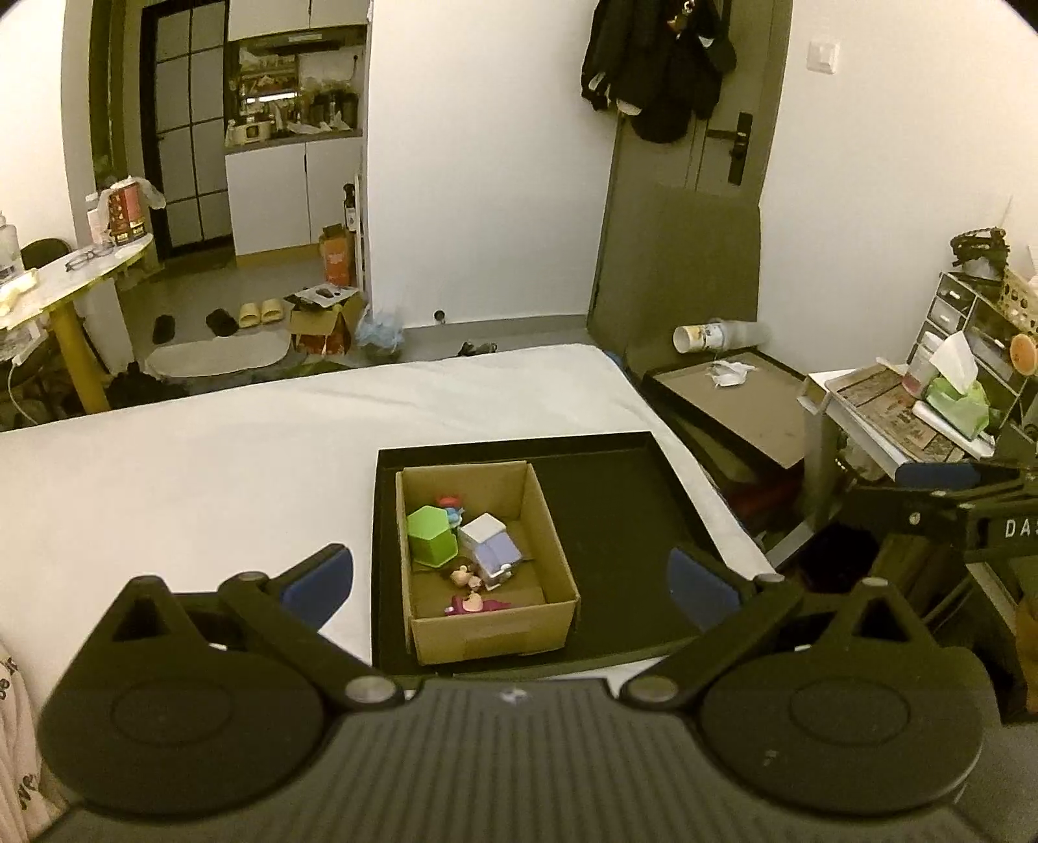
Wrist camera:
Q1. To drag a selection box from the center of the green hexagonal block located at (x=431, y=532) to the center of the fallen cup in top-origin pixel coordinates, would the y displacement be positive or negative? Return JSON.
A1. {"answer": "negative"}

Q2. As the camera sees it, on which side, right or left, is the fallen cup free to be touched without a sideways swipe also catching the red-and-blue toy? Return JSON.
A2. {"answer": "right"}

Q3. A vertical line sweeps across the photo from right to left. Which does it reach last, the fallen cup or the lilac-and-white block located at (x=492, y=548)? Return JSON.
A3. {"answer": "the lilac-and-white block"}

Q4. Cropping slivers off the image's upper edge, which object is lost sooner, the fallen cup or the lilac-and-white block located at (x=492, y=548)? Return JSON.
A4. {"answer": "the fallen cup"}

